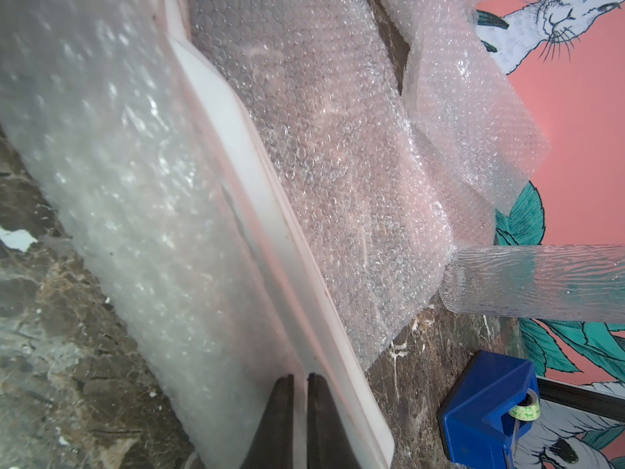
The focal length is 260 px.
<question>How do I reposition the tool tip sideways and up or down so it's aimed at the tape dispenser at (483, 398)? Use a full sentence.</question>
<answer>To face the tape dispenser at (483, 398) head-on, the hand should translate 0.218 metres right and 0.207 metres down.</answer>
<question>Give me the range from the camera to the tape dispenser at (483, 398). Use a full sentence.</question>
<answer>The tape dispenser at (483, 398) appears at a camera distance of 0.310 metres.</answer>
